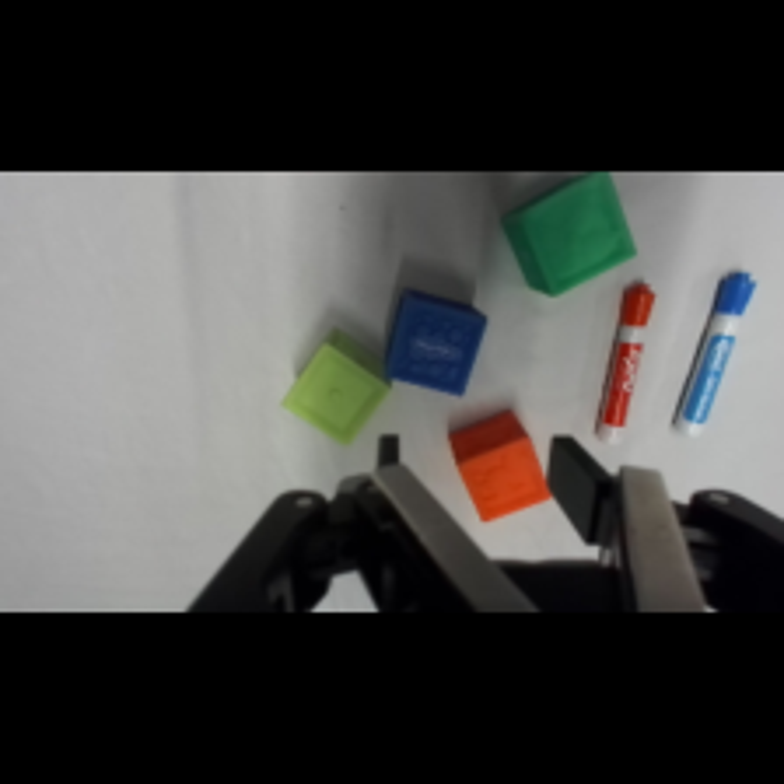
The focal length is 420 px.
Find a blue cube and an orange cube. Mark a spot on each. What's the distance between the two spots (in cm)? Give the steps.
Blue cube: at (435, 341), depth ≈ 28.1 cm
Orange cube: at (498, 463), depth ≈ 31.2 cm
Difference in the image plane ≈ 10.0 cm
Depth difference = 31.2 - 28.1 = 3.1 cm
Total distance = sqrt(difference in the image plane^2 + depth difference^2) = sqrt(10.0^2 + 3.1^2) = 10.5 cm
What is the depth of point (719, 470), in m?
0.37
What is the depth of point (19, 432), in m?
0.36
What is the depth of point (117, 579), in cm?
40.7
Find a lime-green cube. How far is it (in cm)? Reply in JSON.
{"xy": [337, 390], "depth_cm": 29.2}
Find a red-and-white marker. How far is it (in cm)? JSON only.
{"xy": [624, 358], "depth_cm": 32.4}
